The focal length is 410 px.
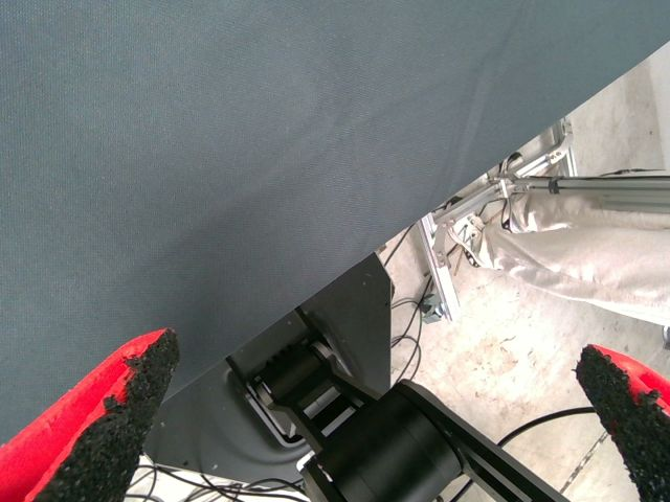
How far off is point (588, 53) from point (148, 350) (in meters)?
0.350

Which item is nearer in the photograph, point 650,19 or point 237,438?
point 650,19

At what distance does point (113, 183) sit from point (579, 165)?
189.4cm

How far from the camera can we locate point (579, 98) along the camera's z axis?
11.75 inches

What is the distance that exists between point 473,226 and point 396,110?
119.6 centimetres

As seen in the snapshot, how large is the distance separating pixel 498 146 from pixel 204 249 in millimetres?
198

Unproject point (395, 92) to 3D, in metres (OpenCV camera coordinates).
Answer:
(0.030, -0.090, 0.226)

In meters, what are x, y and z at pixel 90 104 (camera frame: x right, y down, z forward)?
(-0.100, -0.060, 0.160)

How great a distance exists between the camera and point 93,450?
0.063 meters

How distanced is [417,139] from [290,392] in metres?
0.654

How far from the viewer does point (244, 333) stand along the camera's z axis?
8.10 inches

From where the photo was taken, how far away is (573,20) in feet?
0.929

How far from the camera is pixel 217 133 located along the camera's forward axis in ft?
0.607

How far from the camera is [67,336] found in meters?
0.169

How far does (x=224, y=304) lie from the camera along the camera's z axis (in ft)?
0.653

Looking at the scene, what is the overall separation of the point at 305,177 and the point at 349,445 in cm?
37.5

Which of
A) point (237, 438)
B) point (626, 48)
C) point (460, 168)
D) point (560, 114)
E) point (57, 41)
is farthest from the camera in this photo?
point (237, 438)

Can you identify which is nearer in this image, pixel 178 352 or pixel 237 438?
pixel 178 352

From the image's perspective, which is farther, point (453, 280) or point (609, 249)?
point (453, 280)

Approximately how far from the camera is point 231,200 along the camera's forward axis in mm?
193

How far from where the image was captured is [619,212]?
1.032m

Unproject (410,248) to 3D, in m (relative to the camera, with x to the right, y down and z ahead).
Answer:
(0.223, -0.022, 1.322)

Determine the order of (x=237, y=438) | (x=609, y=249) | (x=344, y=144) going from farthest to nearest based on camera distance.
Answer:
(x=609, y=249) > (x=237, y=438) > (x=344, y=144)
